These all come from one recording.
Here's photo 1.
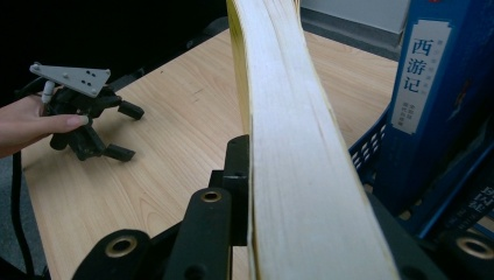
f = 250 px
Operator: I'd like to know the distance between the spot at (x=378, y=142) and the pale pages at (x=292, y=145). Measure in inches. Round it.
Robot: 10
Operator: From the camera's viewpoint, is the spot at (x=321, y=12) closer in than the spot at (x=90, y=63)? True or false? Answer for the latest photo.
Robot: false
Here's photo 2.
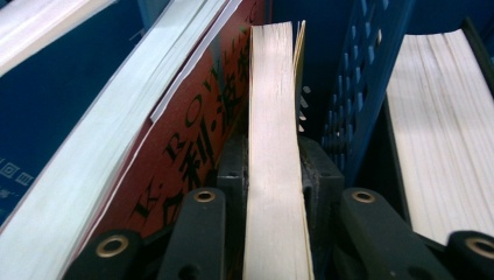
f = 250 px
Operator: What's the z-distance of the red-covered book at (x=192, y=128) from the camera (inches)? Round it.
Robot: 3
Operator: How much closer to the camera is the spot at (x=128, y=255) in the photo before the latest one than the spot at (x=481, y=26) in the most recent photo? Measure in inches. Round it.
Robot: 4
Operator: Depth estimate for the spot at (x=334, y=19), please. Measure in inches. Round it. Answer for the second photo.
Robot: 6
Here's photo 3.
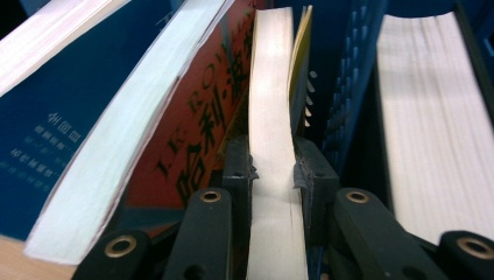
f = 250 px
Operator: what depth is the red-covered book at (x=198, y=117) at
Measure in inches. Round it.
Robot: 4
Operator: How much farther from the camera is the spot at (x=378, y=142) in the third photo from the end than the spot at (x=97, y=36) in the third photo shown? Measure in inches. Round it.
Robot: 7
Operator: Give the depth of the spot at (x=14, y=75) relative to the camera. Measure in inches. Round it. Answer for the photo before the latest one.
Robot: 3
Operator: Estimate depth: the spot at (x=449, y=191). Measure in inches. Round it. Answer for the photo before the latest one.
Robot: 3
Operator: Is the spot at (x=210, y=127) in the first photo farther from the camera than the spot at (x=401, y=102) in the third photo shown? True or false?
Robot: true
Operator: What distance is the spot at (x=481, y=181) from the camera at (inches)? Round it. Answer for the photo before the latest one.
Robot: 3
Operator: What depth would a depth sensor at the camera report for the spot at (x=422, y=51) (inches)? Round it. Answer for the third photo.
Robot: 5
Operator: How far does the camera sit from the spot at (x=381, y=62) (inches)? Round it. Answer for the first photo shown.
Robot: 18
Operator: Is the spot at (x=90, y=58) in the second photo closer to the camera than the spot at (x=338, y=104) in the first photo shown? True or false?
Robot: true
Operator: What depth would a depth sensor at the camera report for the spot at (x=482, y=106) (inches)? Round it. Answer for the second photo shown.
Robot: 4
